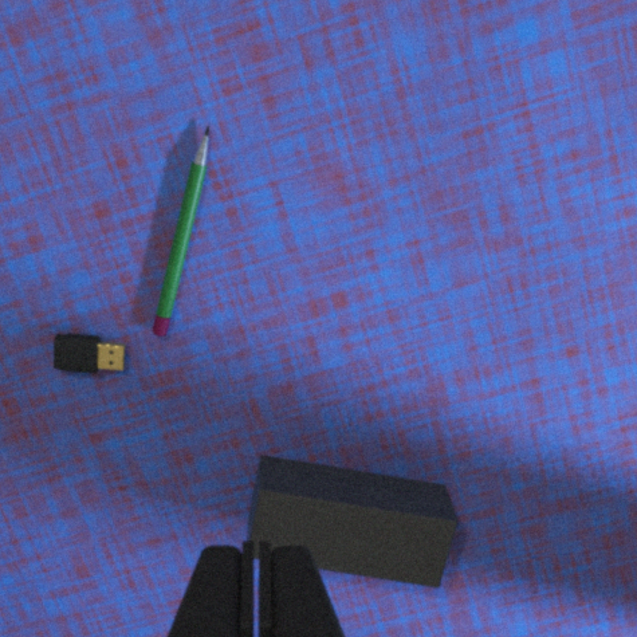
| gripper tip distance to the block | 30.0 centimetres |
| the USB stick depth (from camera) | 43.5 centimetres |
| the pen L/R of the gripper | Left |
| the surface at (173, 52) offset from gripper (L/R) | Left: 3.5 centimetres |
| the surface at (173, 52) vertical misalignment, end effector frame | Up: 6.2 centimetres |
| the USB stick lateral position vs fingertips | Left: 7.8 centimetres |
| the pen range from camera | 41.8 centimetres |
